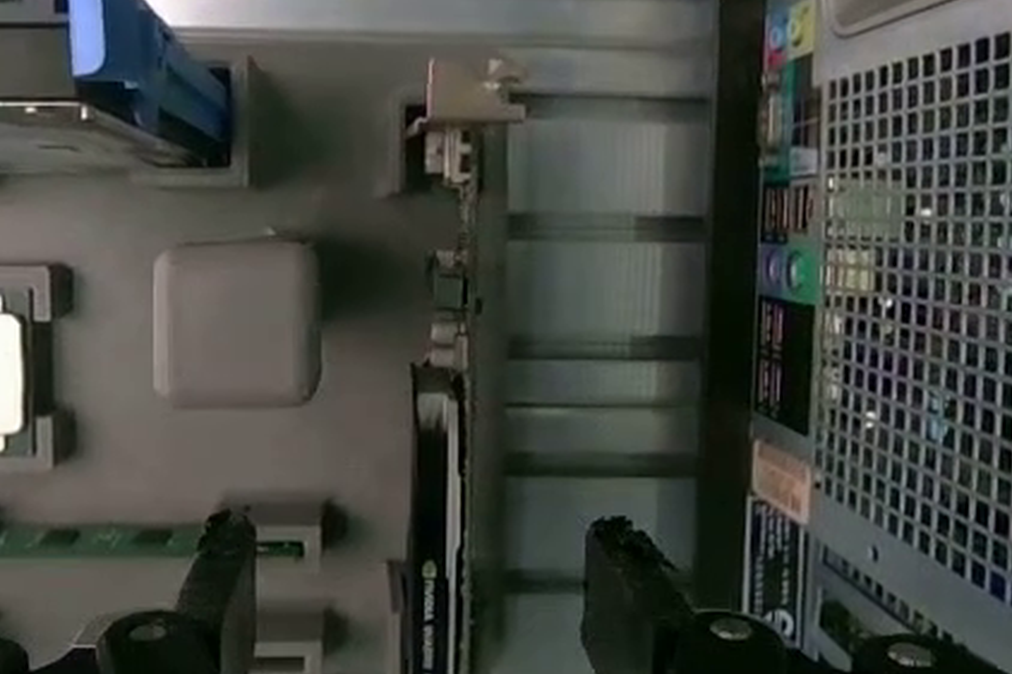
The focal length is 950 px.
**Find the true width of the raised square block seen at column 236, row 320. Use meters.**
0.029 meters or so.

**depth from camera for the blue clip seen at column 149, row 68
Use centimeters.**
That's 16.4 centimeters.

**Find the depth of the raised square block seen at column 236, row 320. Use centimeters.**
Around 16.6 centimeters.

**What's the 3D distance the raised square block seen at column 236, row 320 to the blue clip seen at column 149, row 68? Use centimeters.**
Close to 4.6 centimeters.

